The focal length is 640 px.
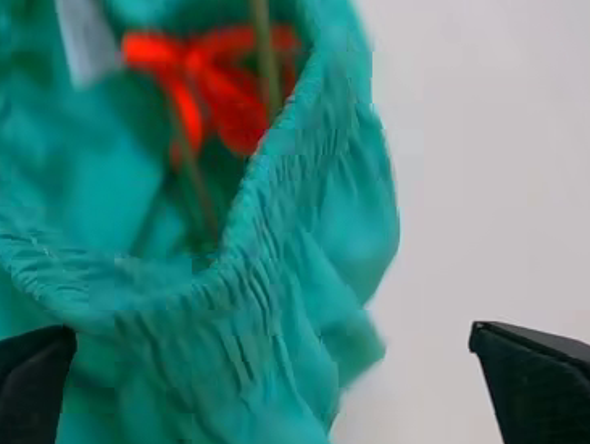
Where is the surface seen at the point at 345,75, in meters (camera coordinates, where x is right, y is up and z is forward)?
(0.010, 0.029, 0.134)

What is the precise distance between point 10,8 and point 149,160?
0.163 feet

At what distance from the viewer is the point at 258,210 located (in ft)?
0.34

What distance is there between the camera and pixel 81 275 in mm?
96

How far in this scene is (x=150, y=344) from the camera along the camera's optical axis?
0.09 m

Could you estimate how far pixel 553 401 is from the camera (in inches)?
3.38

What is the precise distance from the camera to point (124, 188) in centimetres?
15.9

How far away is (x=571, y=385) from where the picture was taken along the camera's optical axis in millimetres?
82

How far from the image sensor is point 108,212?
154mm

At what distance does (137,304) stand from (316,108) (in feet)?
0.19

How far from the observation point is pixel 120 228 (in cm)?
15.4

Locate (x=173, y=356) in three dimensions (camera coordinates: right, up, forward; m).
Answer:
(-0.018, -0.020, 0.094)

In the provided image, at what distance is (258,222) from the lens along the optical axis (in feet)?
0.34

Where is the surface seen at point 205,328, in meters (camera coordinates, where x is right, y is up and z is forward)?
(-0.013, -0.016, 0.095)

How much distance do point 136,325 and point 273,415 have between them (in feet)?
0.12

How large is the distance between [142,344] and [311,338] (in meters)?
0.05
